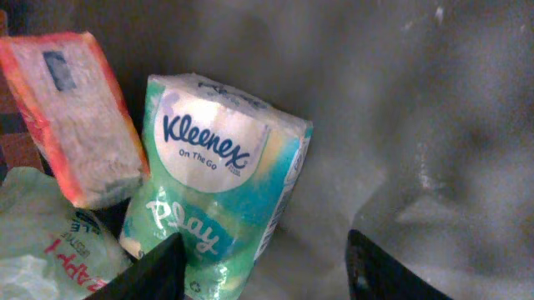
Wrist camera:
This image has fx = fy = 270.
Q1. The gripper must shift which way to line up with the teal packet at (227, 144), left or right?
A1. left

